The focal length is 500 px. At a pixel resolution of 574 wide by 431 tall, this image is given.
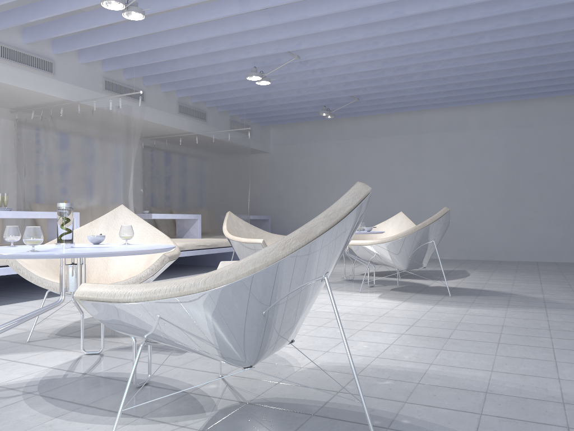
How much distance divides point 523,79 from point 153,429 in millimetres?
6554

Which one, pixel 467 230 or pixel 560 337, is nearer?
pixel 560 337

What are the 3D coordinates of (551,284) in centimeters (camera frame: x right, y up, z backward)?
(263, -69, -493)

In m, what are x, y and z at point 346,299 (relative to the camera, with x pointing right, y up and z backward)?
(0.49, -0.69, -4.07)

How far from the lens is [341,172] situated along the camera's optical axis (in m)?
9.18

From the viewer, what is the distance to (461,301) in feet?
12.9

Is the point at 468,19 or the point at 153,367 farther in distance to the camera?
the point at 468,19

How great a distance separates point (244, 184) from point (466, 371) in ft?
17.4

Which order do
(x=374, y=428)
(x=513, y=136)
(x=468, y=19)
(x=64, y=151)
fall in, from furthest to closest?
(x=513, y=136) → (x=64, y=151) → (x=468, y=19) → (x=374, y=428)

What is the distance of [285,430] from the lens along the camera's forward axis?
1522 millimetres

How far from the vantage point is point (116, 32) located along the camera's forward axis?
16.2 feet

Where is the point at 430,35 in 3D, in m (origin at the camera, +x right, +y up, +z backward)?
(1.43, 1.80, -4.98)

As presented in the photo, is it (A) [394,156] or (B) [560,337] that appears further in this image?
(A) [394,156]

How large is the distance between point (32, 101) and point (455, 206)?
6387 mm

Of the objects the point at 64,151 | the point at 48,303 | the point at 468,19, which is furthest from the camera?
the point at 64,151

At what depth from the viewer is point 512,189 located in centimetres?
792

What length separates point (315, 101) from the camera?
25.6 ft

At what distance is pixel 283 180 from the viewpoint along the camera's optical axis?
970 centimetres

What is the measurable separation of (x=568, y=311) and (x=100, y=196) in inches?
175

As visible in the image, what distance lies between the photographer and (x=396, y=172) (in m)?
8.73

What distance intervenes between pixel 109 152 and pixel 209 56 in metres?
1.59

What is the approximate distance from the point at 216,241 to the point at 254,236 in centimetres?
92

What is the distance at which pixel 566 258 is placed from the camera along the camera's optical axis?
7575 mm
